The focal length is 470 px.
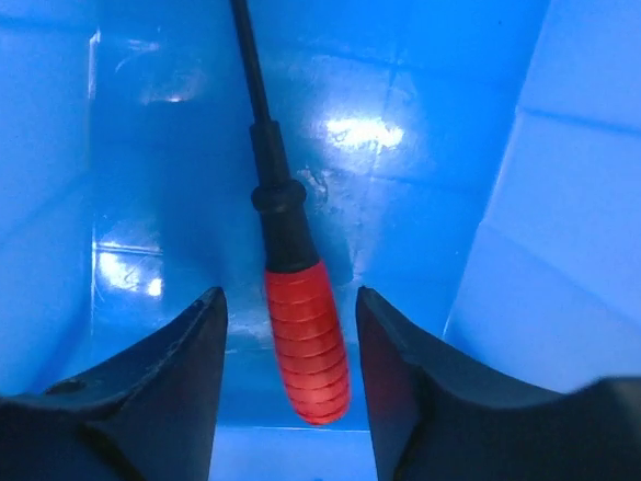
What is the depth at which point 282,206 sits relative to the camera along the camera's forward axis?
0.145m

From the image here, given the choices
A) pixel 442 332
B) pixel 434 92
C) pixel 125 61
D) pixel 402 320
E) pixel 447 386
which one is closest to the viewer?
pixel 447 386

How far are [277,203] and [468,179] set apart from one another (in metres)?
0.070

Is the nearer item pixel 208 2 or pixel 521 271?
pixel 208 2

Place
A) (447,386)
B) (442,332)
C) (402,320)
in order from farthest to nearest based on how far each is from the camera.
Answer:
1. (442,332)
2. (402,320)
3. (447,386)

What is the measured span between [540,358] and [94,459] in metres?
0.130

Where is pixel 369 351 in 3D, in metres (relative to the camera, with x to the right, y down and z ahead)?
(0.013, 0.029, 0.124)

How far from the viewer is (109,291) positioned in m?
0.158

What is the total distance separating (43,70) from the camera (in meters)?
0.108

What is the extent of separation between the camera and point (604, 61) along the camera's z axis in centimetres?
13.3

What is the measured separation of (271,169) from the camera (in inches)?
5.73

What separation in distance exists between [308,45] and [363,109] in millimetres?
26

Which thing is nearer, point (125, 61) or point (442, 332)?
point (125, 61)

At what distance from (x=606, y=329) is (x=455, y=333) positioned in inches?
2.55

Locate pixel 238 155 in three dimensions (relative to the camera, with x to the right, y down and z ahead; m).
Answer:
(-0.026, -0.027, 0.150)

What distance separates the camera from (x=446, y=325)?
18.9 cm

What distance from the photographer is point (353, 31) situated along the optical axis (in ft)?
0.473

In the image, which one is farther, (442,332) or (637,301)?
(442,332)

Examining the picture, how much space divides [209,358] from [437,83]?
0.362 ft

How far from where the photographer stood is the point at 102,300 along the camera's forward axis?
0.159 meters

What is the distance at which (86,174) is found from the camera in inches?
5.54

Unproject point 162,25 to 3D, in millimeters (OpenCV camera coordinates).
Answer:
(-46, -62, 134)

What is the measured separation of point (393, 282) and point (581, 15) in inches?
4.01
